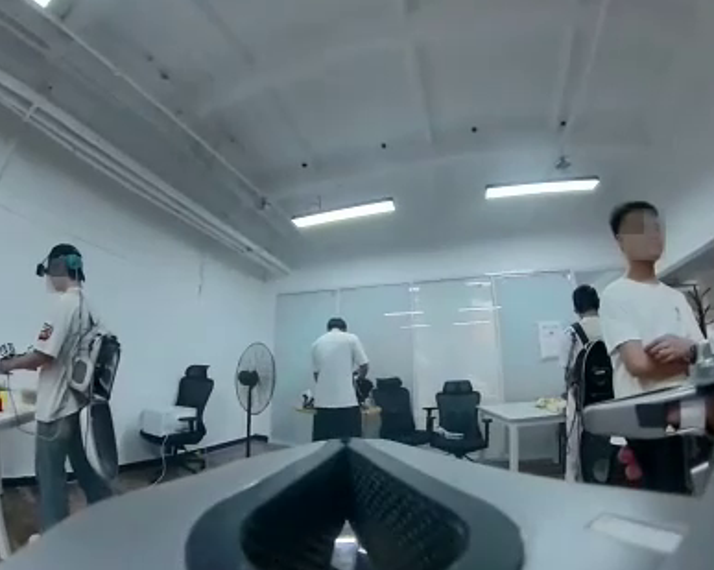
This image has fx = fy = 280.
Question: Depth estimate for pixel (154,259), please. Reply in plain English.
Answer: The range from the camera to pixel (154,259) is 269 cm.

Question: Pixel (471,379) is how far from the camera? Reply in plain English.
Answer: Seen from the camera, pixel (471,379) lies at a depth of 337 cm.

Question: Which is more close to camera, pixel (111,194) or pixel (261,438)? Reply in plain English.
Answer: Of pixel (261,438) and pixel (111,194), the one nearer the lens is pixel (111,194).

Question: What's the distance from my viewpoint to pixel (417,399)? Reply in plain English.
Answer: Pixel (417,399) sits 348 cm from the camera.

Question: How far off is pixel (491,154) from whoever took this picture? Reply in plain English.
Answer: Pixel (491,154) is at a depth of 305 cm.

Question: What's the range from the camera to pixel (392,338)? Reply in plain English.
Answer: The distance from the camera to pixel (392,338) is 385 cm.

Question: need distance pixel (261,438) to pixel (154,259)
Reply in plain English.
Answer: The vector from pixel (261,438) to pixel (154,259) has a length of 305 cm.

